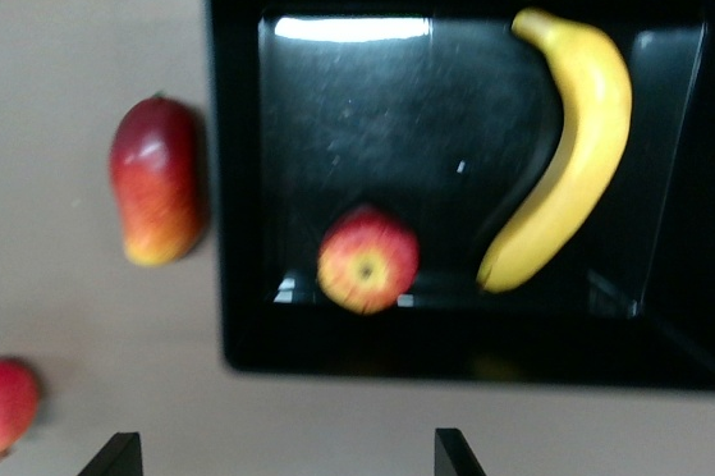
### Determine whether the apple at 367,251 is narrower than 0.1 m.
Yes.

### Give me the depth of the apple at 367,251. (Unit: metres)
0.323

